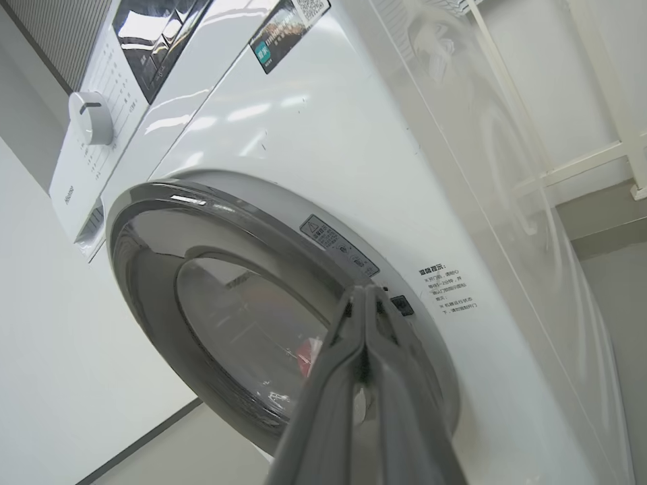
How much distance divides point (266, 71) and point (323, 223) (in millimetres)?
113

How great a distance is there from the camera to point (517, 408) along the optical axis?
25.9 centimetres

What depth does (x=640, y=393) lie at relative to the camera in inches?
19.97

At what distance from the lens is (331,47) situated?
212 millimetres

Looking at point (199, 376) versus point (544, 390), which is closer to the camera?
point (544, 390)

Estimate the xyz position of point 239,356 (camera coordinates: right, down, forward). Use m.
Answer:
(-0.137, 0.186, 0.538)

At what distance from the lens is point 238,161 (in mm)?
295

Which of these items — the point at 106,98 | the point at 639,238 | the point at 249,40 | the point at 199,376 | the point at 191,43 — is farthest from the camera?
the point at 639,238

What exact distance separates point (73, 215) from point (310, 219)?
1.344ft

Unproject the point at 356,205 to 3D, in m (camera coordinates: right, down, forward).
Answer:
(0.026, -0.028, 0.257)

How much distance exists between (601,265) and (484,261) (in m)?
0.904

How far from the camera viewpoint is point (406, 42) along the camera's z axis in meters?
0.260

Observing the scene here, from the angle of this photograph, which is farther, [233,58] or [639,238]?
[639,238]

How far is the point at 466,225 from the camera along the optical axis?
226 millimetres

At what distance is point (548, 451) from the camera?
259 millimetres

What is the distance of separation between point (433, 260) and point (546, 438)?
195 millimetres

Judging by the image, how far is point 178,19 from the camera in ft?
0.861

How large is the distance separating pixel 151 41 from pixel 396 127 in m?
0.216

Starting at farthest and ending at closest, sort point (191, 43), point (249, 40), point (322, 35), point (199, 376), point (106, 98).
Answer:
point (199, 376)
point (106, 98)
point (191, 43)
point (249, 40)
point (322, 35)

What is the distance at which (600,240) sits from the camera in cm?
88.0

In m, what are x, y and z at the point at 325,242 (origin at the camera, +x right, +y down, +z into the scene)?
(0.001, 0.000, 0.259)

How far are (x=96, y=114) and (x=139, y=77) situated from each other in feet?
0.245
